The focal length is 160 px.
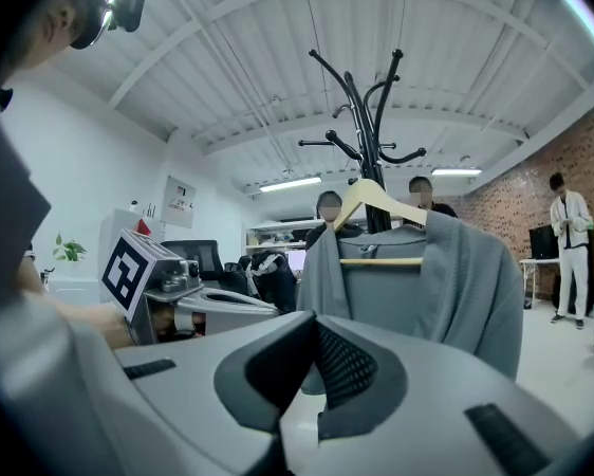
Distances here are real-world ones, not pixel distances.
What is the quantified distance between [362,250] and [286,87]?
1.872m

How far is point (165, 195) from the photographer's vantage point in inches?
60.55

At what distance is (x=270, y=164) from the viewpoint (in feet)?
9.029

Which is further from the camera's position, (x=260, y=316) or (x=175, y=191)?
(x=175, y=191)

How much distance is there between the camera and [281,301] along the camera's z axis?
5.287 ft

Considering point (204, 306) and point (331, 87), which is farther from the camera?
point (331, 87)

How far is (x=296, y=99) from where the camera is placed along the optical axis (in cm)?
143.7

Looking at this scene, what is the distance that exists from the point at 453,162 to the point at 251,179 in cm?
421.6

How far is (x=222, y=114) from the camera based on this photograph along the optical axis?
1574mm

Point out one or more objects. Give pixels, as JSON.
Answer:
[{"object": "garment", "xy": [425, 282]}]

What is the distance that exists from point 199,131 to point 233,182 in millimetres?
1278

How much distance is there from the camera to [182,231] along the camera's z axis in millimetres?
1785

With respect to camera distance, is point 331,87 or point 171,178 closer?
point 331,87

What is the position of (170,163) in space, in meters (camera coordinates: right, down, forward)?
(-1.550, -0.885, 1.574)

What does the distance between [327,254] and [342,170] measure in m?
3.096

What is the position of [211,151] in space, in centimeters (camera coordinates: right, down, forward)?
(-127.3, -125.3, 205.1)

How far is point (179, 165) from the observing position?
1690 millimetres

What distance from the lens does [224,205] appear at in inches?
107.64
